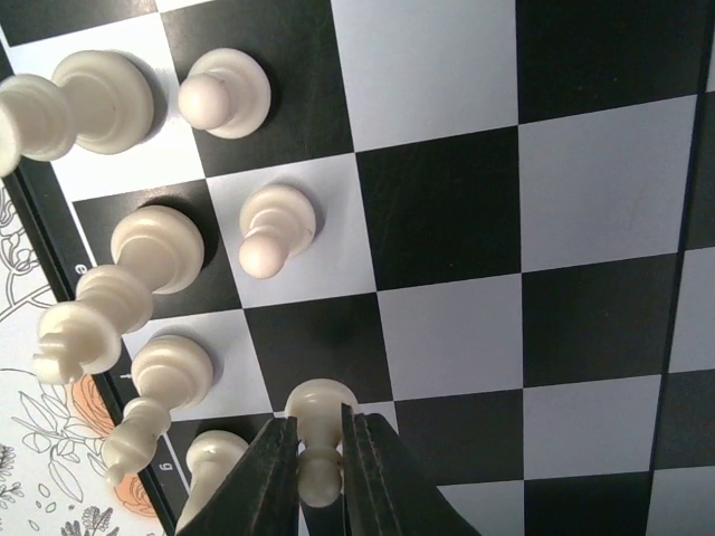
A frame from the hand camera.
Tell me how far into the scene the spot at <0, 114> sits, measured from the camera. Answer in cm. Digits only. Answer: 5.7
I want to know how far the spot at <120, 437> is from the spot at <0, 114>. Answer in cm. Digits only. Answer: 6.2
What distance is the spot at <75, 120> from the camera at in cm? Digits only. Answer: 7.2
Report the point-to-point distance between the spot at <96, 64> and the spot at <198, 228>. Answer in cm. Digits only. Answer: 3.7
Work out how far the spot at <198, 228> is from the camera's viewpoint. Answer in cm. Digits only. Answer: 10.3
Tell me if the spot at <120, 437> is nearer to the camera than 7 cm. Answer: No.
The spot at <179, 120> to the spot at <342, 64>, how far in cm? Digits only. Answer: 3.4
